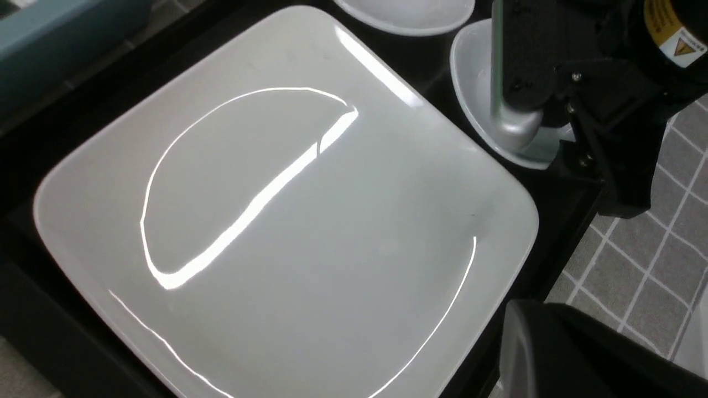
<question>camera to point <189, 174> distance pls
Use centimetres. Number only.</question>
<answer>29.7</answer>
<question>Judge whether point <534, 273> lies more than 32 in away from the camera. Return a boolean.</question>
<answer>False</answer>
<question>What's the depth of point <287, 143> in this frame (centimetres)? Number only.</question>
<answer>32.3</answer>
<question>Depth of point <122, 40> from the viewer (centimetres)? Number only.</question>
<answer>32.7</answer>
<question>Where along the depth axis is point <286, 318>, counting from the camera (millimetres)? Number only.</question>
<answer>280</answer>
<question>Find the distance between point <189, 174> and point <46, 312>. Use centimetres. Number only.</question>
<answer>10.3</answer>
